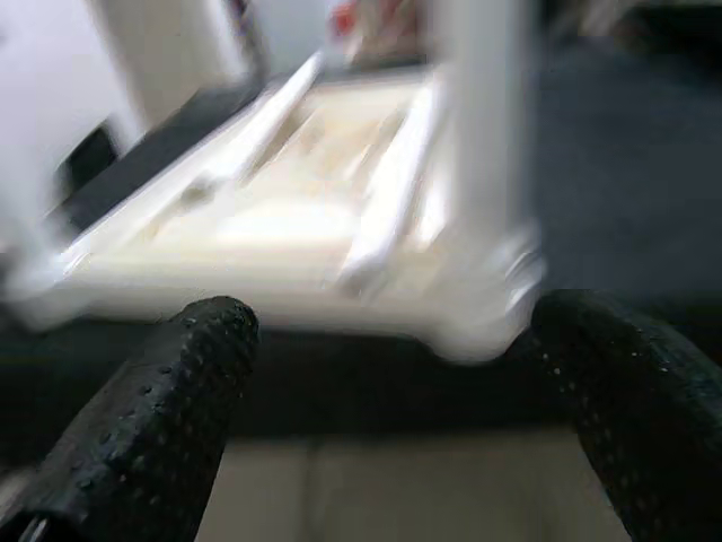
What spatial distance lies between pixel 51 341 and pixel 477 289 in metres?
0.35

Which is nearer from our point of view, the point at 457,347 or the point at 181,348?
the point at 181,348

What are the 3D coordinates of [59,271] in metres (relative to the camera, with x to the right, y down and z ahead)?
(-0.249, 0.000, 0.377)

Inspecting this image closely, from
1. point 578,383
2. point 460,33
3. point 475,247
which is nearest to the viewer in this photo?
point 578,383

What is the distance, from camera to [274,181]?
47.0 centimetres

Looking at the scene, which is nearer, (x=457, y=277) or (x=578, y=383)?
(x=578, y=383)

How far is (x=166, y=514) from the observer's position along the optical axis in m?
0.06

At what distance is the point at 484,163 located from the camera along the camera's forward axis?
22.3cm

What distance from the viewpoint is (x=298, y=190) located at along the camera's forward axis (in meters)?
0.46

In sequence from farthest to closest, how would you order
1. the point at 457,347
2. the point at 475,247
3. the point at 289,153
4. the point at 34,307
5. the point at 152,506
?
1. the point at 289,153
2. the point at 34,307
3. the point at 457,347
4. the point at 475,247
5. the point at 152,506

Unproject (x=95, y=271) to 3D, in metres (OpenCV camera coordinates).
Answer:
(-0.220, 0.000, 0.379)

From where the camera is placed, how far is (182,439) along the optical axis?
6.7 cm

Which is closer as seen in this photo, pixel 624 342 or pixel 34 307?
pixel 624 342

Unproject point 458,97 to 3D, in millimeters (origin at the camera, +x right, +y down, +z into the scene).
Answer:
(44, -79, 208)

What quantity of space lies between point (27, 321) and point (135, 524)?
423 mm

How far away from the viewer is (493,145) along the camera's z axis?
0.713ft

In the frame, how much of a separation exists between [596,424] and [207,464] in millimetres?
65

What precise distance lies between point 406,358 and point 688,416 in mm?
265

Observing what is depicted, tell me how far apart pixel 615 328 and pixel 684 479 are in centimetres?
2.5

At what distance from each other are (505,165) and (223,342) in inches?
7.21

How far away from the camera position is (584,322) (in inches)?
3.35

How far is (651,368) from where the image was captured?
0.07m

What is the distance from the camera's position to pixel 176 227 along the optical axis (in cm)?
41.3
